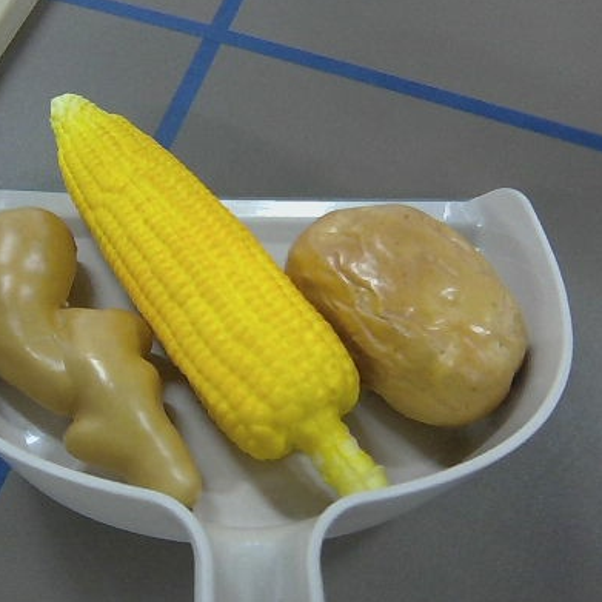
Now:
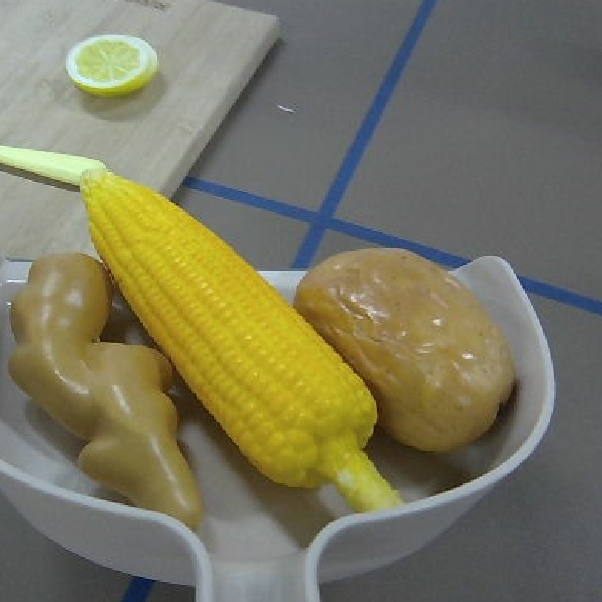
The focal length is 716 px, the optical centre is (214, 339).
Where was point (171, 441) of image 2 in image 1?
moved
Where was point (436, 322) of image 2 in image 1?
moved
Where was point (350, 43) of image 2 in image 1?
out of view
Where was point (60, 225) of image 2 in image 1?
out of view
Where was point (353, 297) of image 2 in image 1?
moved
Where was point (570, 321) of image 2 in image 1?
[506, 143]
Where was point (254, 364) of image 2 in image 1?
moved
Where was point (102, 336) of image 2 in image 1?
moved
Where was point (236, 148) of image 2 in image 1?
out of view
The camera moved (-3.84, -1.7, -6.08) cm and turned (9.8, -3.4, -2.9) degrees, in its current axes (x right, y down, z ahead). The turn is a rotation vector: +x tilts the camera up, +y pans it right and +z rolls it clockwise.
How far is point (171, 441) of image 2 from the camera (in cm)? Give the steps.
In image 1: it moved, so can't triangulate
Estimated depth ~ 22.9 cm
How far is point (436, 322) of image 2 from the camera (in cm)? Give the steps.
In image 1: it moved, so can't triangulate
Estimated depth ~ 23.9 cm
